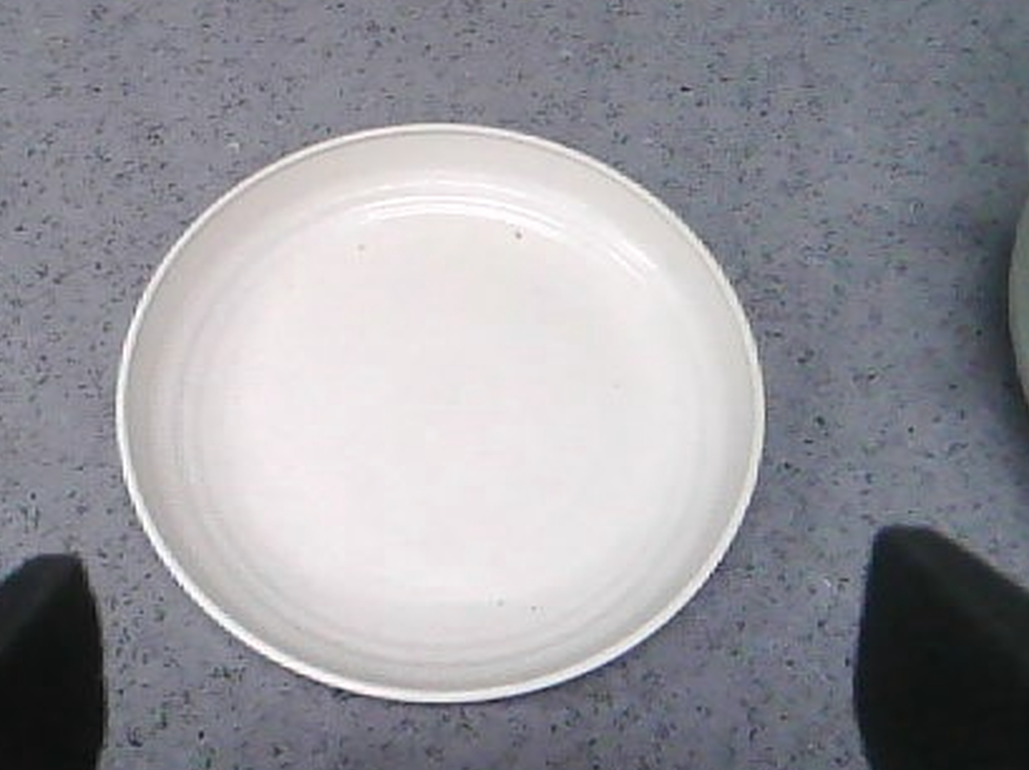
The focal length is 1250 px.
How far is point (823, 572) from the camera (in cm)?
38.5
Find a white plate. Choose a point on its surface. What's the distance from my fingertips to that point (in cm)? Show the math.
Where the fingertips would meet: pixel (481, 625), depth ≈ 12.0 cm
White plate: pixel (444, 403), depth ≈ 39.9 cm
Ahead = object depth - fingertip depth = 39.9 - 12.0 = 27.9 cm
Right of the fingertips ≈ -1.1 cm
Down from the fingertips ≈ -0.1 cm
Straight-line distance = sqrt(ahead^2 + right^2 + down^2) = sqrt(27.9^2 + (-1.1)^2 + (-0.1)^2) = 27.9 cm
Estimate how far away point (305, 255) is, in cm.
42.0
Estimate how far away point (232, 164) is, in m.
0.456
